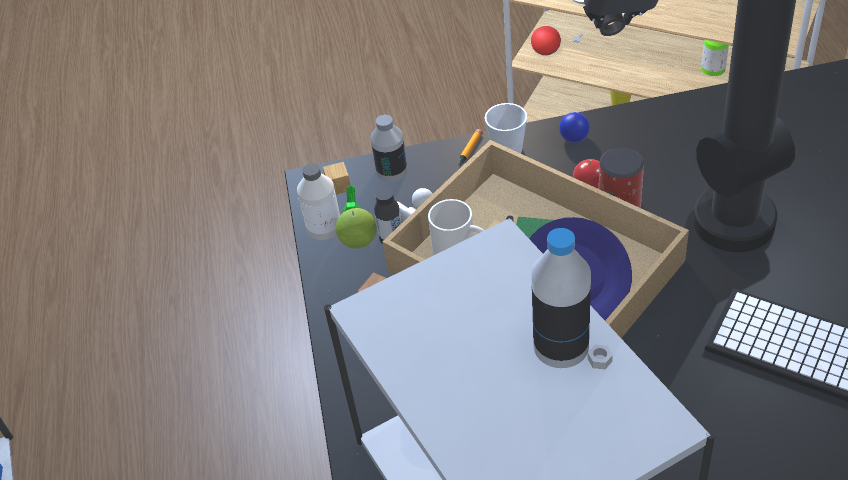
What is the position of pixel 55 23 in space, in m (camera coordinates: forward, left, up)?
(3.801, 1.273, 0.748)

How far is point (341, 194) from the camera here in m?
2.019

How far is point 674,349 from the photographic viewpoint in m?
1.713

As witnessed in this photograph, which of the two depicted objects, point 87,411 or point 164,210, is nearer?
point 87,411

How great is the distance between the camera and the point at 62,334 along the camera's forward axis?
9.281 feet

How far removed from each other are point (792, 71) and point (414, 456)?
111.0cm

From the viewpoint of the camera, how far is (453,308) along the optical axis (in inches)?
55.04

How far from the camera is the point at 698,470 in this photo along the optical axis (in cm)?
156.5

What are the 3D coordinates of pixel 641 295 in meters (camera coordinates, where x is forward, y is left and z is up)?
(1.727, -0.342, -0.087)

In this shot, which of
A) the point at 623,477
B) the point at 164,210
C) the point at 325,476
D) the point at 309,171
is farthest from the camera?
the point at 164,210

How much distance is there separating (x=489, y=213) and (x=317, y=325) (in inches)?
14.65

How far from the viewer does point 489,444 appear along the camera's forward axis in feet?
4.121

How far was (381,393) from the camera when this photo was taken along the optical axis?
1707mm

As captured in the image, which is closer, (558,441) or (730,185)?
(558,441)

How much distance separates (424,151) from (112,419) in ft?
3.620

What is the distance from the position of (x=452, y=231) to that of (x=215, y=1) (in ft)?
7.498

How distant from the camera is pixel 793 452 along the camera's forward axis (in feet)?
5.154

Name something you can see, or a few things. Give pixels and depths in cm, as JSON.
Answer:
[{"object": "mug", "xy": [447, 219], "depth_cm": 188.7}, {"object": "block", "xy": [338, 176], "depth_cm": 199.4}]
